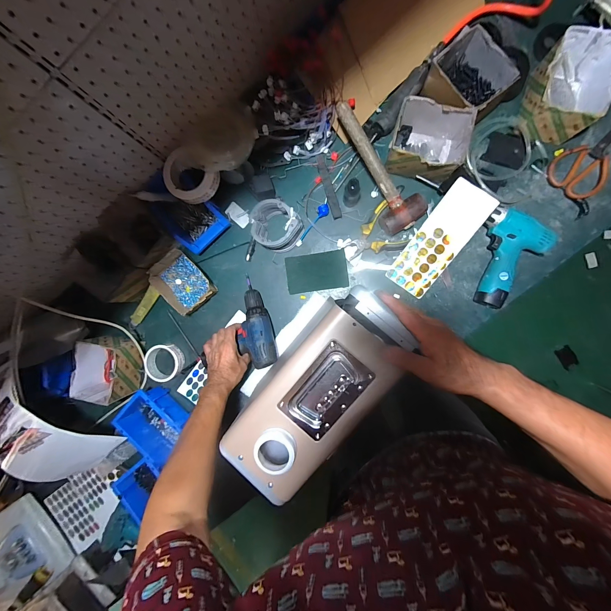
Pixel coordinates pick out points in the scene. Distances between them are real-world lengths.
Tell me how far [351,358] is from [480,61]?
666 mm

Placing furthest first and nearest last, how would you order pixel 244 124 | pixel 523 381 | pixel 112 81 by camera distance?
pixel 244 124
pixel 112 81
pixel 523 381

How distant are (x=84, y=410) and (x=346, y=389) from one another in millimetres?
803

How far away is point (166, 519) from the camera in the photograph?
327 millimetres

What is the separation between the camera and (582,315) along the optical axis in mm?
1239

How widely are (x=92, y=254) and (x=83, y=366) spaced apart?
10.80 inches

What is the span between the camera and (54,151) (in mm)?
453

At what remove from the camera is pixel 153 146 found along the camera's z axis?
570mm

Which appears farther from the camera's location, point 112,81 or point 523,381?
point 112,81

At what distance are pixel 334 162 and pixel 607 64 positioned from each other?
513 millimetres

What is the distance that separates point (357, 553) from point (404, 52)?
841 millimetres

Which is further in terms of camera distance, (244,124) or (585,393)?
(585,393)

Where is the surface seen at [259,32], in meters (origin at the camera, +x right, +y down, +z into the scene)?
(-0.090, -0.530, 0.527)

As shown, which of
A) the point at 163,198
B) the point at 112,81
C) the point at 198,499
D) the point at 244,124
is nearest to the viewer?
the point at 198,499

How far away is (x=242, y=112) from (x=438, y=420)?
0.833m

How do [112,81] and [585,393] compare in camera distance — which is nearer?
[112,81]

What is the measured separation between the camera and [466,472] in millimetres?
287

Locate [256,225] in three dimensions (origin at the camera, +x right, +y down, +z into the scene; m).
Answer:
(-0.109, -0.178, 0.604)

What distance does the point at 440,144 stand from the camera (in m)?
0.598

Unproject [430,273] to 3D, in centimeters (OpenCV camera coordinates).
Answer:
(28.8, -7.2, 62.2)

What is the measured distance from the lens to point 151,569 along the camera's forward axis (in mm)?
274

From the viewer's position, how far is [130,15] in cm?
38.0

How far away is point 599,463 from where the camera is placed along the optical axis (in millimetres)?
269
